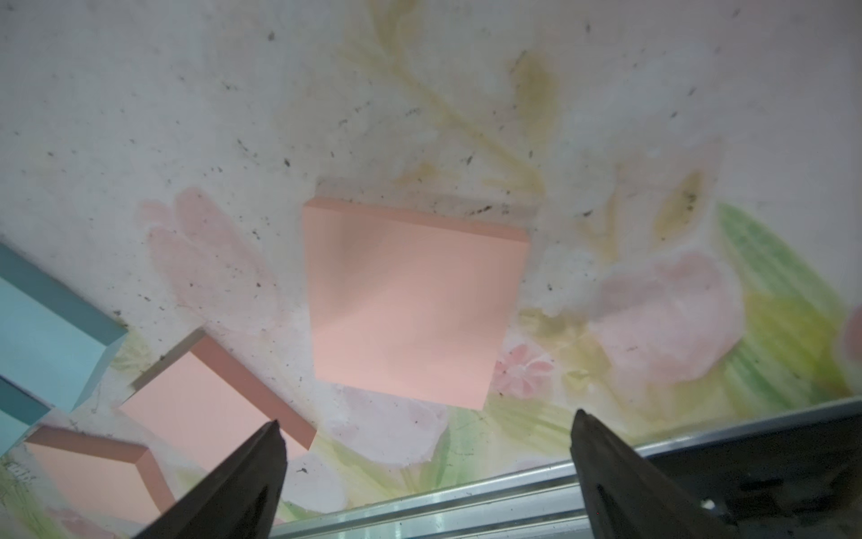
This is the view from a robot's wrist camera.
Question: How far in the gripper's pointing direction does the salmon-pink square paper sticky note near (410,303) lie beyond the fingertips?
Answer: about 3.2 cm

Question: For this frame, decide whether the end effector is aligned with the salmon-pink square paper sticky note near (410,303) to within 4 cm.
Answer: yep

